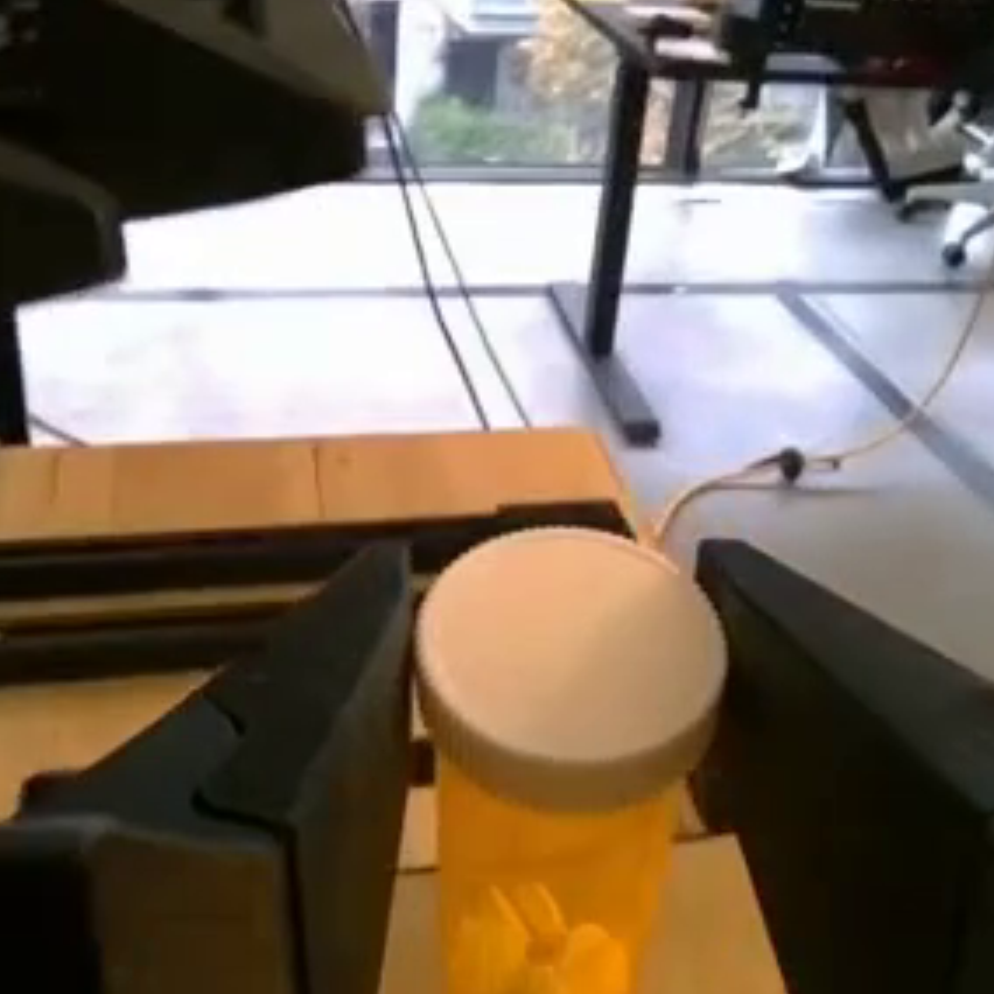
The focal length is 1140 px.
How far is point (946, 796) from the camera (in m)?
0.061
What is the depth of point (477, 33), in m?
3.514
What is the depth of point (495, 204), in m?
3.470
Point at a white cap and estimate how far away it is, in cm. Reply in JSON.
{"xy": [568, 624], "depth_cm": 9.6}
